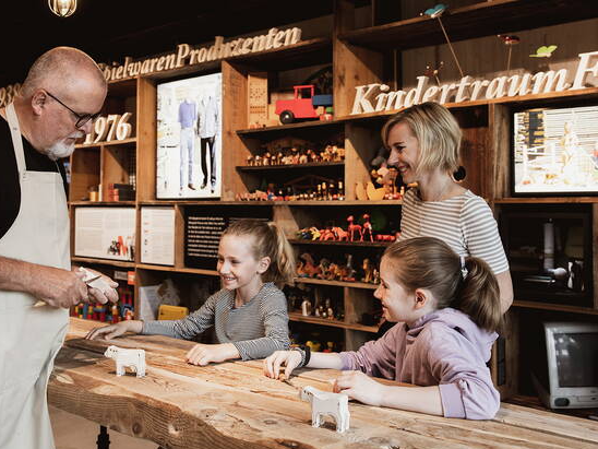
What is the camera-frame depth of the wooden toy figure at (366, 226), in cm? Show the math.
Edges: (365, 213), (368, 240)
Real size across the view ≈ 16.7 cm
Size in pixels = √((368 - 365)² + (240 - 213)²) = 27 px
Focal length ≈ 650 px
Distance = focal length · real size / size in pixels = 650 · 16.7 / 27 = 402.0 cm
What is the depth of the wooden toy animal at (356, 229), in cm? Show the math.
Edges: (353, 215), (353, 241)
Real size across the view ≈ 16.2 cm
Size in pixels = 241 - 215 = 26 px
Distance = focal length · real size / size in pixels = 650 · 16.2 / 26 = 405.0 cm
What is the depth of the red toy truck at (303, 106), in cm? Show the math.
Edges: (274, 106), (332, 99)
Real size across the view ≈ 38.2 cm
Size in pixels = √((332 - 274)² + (106 - 99)²) = 58 px
Distance = focal length · real size / size in pixels = 650 · 38.2 / 58 = 428.1 cm
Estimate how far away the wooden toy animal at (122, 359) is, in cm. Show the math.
Edges: (104, 355), (145, 355)
Real size across the view ≈ 11.9 cm
Size in pixels = 145 - 104 = 41 px
Distance = focal length · real size / size in pixels = 650 · 11.9 / 41 = 188.7 cm
